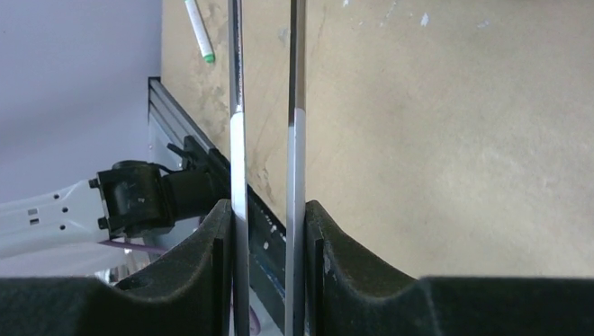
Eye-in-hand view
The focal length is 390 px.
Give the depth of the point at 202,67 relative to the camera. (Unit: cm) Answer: 50.5 centimetres
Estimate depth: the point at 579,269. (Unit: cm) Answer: 19.2 centimetres
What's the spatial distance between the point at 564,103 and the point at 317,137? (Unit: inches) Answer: 7.3 inches
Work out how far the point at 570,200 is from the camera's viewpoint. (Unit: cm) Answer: 19.0 centimetres
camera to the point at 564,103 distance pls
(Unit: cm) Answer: 18.5 centimetres
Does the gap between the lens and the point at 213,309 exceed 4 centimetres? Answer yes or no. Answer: yes
